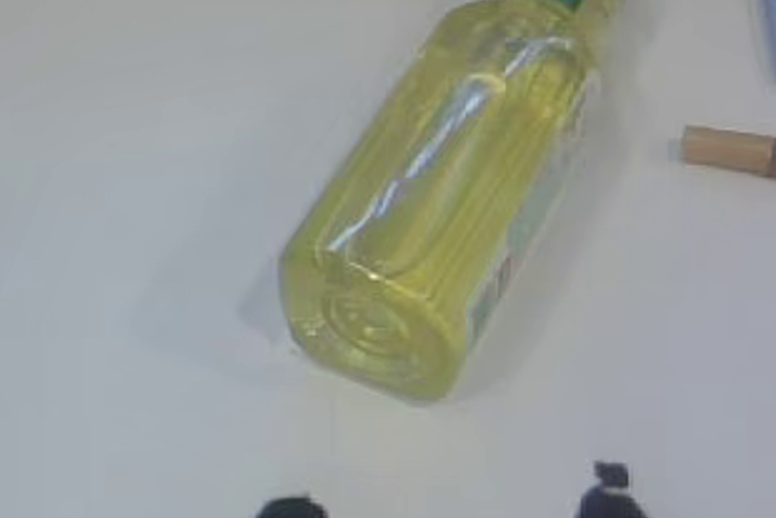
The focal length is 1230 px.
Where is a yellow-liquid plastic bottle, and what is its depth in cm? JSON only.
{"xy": [401, 261], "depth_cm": 36.0}
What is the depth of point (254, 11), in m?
0.509
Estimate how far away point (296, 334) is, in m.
0.397
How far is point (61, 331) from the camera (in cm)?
41.4
